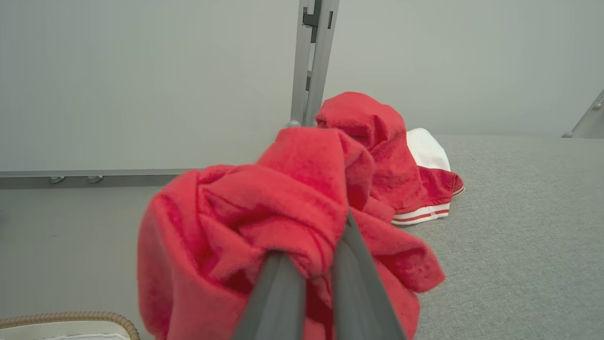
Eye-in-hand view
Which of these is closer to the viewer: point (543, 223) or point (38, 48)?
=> It looks like point (543, 223) is nearer.
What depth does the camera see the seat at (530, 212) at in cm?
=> Somewhere near 32.3 cm.
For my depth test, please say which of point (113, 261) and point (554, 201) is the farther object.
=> That would be point (113, 261).
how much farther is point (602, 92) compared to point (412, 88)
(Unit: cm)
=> by 10.6 cm
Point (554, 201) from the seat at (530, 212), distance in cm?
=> roughly 6.4 cm
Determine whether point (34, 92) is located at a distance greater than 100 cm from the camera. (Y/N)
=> N
